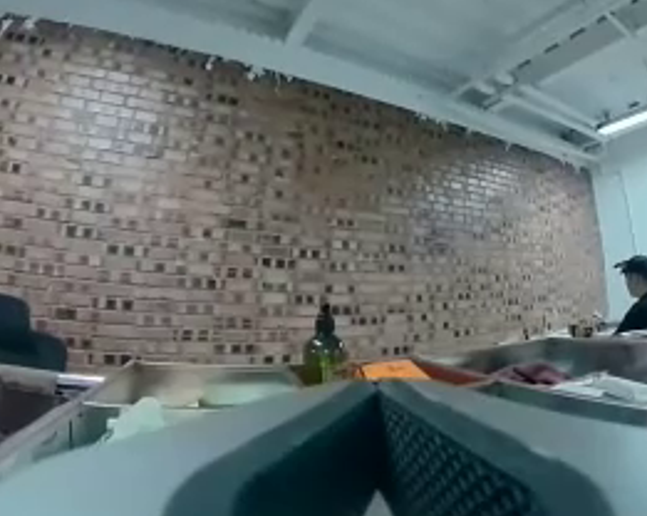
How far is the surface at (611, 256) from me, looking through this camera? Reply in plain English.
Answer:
Measured from the camera, the surface at (611, 256) is 4.34 m away.
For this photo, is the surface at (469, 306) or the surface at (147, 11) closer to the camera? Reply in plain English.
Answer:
Of the surface at (469, 306) and the surface at (147, 11), nearest the camera position is the surface at (147, 11).
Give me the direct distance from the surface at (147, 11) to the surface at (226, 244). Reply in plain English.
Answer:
A straight line from the surface at (147, 11) to the surface at (226, 244) would be 1.94 m long.
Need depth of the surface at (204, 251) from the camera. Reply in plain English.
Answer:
The estimated depth of the surface at (204, 251) from the camera is 2.38 m.
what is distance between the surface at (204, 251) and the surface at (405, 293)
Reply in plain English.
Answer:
The real-world distance between the surface at (204, 251) and the surface at (405, 293) is approximately 1.55 m.
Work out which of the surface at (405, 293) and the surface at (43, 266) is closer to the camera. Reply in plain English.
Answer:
Comparing the surface at (405, 293) and the surface at (43, 266), the smaller distance from the camera belongs to the surface at (43, 266).
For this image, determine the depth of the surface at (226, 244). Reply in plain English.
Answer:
Seen from the camera, the surface at (226, 244) lies at a depth of 2.44 m.
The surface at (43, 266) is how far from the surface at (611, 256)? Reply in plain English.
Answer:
The distance separating the surface at (611, 256) and the surface at (43, 266) is roughly 6.10 m.
